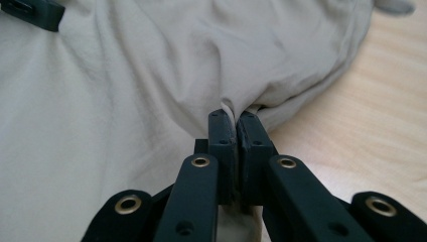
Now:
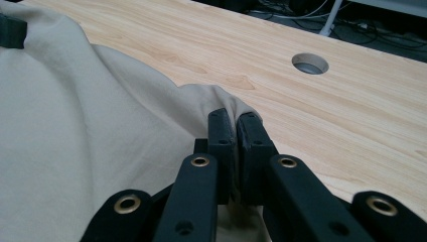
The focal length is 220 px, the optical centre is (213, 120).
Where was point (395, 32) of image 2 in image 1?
out of view
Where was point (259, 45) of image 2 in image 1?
out of view
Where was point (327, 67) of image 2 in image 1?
[414, 9]
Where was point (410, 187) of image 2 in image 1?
out of view
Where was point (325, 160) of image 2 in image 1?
[416, 96]
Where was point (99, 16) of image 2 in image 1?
out of view
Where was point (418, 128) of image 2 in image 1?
out of view
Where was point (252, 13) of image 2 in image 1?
out of view
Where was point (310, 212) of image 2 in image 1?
on the gripper
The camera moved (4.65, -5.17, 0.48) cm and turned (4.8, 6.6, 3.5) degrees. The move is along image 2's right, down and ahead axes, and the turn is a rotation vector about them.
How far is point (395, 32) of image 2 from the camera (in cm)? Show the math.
Match in image 1: out of view, so can't triangulate
Estimated depth ≈ 163.2 cm
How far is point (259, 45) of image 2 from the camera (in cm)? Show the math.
Match in image 1: out of view, so can't triangulate
Estimated depth ≈ 33.1 cm
